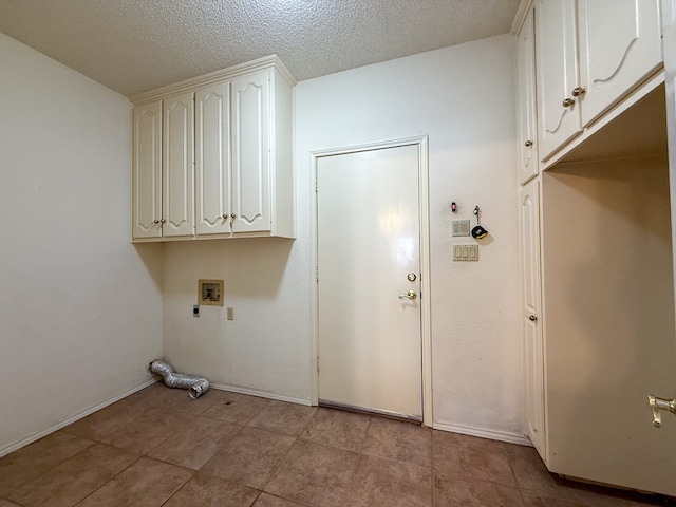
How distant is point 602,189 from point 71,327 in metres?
3.33

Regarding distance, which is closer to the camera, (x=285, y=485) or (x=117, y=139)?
(x=285, y=485)

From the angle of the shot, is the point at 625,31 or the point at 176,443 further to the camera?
the point at 176,443

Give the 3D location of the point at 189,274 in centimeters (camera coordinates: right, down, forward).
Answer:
(-139, 19, 242)

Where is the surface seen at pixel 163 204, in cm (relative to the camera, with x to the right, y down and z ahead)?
(-144, -40, 212)

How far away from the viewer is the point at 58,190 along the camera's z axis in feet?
5.90

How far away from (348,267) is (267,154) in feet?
3.27

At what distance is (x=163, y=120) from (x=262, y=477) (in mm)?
2625

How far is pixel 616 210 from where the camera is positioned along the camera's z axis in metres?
1.19

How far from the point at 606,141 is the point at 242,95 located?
6.80ft

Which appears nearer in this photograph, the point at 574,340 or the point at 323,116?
the point at 574,340

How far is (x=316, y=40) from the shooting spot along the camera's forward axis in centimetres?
167

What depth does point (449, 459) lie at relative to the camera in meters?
1.47

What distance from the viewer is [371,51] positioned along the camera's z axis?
5.78ft

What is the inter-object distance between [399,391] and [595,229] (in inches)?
57.8

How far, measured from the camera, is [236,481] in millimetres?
1345

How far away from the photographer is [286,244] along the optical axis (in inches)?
82.9

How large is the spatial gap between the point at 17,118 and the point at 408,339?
290 centimetres

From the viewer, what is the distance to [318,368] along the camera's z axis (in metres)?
2.02

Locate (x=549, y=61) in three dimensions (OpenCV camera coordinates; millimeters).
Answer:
(965, -874, 1175)

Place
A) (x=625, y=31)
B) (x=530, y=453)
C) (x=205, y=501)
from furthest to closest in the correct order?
1. (x=530, y=453)
2. (x=205, y=501)
3. (x=625, y=31)

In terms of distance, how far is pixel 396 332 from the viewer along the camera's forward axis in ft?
6.01

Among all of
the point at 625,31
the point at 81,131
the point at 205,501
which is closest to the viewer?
the point at 625,31
